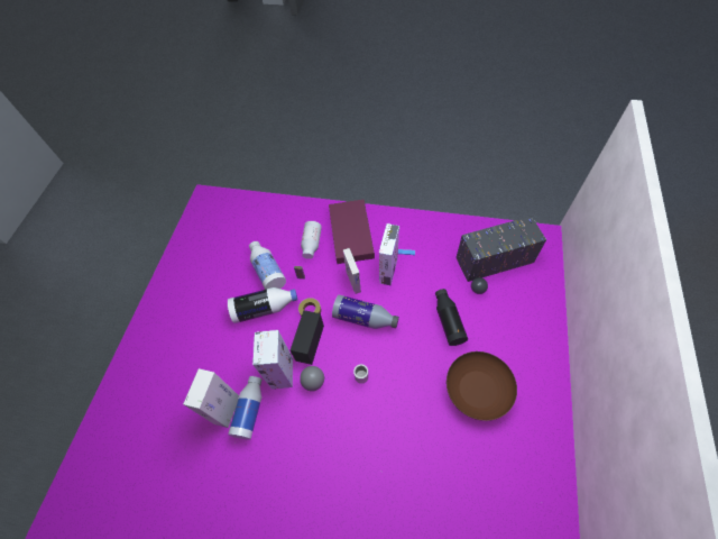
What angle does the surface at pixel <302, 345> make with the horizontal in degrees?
1
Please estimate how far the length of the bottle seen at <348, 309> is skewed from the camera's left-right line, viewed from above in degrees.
18
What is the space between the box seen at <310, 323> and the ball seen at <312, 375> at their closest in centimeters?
1.4
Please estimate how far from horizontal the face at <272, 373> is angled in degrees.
90
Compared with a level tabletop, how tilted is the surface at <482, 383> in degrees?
0
